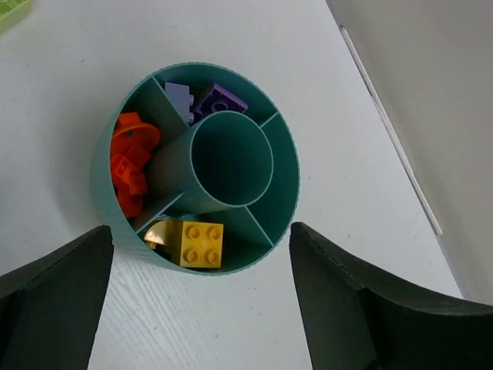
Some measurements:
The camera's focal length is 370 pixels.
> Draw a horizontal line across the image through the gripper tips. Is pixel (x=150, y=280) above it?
no
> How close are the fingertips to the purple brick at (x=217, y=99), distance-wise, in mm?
162 millimetres
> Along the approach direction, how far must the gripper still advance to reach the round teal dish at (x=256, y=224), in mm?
68 millimetres
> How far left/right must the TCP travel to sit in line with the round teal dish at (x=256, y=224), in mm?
right 36 millimetres
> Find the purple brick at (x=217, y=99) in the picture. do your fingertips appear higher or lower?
lower
